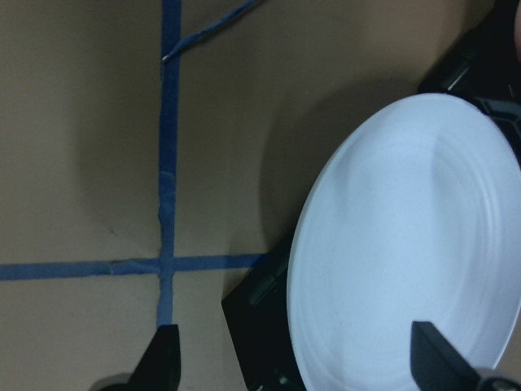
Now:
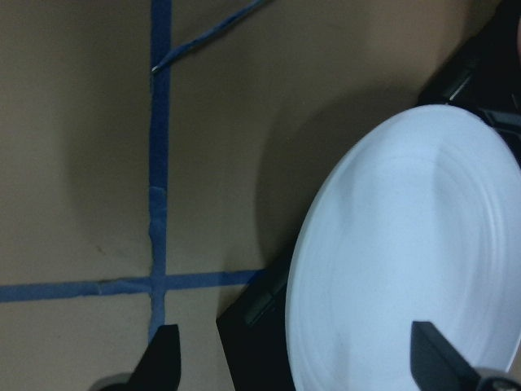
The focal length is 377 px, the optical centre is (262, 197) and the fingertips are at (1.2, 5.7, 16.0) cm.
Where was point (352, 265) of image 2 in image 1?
[351, 248]
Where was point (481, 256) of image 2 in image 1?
[478, 243]
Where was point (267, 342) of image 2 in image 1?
[269, 320]
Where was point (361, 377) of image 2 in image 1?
[359, 356]
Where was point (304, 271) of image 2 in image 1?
[304, 254]
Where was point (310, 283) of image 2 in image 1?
[310, 263]
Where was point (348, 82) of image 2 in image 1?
[350, 72]
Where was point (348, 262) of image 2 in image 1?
[347, 246]
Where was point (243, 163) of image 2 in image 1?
[248, 150]
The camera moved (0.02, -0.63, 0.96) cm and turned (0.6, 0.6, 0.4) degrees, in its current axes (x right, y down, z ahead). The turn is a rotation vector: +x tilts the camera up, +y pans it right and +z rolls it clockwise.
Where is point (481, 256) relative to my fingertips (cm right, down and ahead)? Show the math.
Same point in image 1: (478, 243)
Lens distortion: small
Corrected for the turn = (478, 243) rotated by (-0.6, -0.6, -0.4) degrees = (473, 245)
Disparity in y = 245 − 256 = -11 px
Pixels from centre = 245 − 197 = 48 px
Depth = (focal length × move down − pixels from centre × move ahead) / disparity = (377 × (-0.63) − 48 × 0.96) / (-11) = (-237.51 − 46.08) / (-11) = -283.59 / (-11) = 25.8 cm
Right of the camera = (x − centre x) × depth / focal length = (481 − 262) × 25.8 / 377 = 15.0 cm
Down from the camera = (y − centre y) × depth / focal length = (256 − 197) × 25.8 / 377 = 4.0 cm
Offset = (right, down, depth) − fingertips = (15.0, 4.0, 25.8) − (1.2, 5.7, 16.0) = (13.8, -1.7, 9.8) cm
Between the fingers? no
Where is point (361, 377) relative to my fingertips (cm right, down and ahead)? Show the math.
Same point in image 1: (359, 356)
Lens distortion: small
Corrected for the turn = (359, 356) rotated by (-0.6, -0.6, -0.4) degrees = (356, 360)
Disparity in y = 360 − 377 = -17 px
Pixels from centre = 360 − 197 = 163 px
Depth = (focal length × move down − pixels from centre × move ahead) / disparity = (377 × (-0.63) − 163 × 0.96) / (-17) = (-237.51 − 156.48) / (-17) = -393.99 / (-17) = 23.2 cm
Right of the camera = (x − centre x) × depth / focal length = (361 − 262) × 23.2 / 377 = 6.1 cm
Down from the camera = (y − centre y) × depth / focal length = (377 − 197) × 23.2 / 377 = 11.1 cm
Offset = (right, down, depth) − fingertips = (6.1, 11.1, 23.2) − (1.2, 5.7, 16.0) = (4.9, 5.4, 7.2) cm
Between the fingers? no
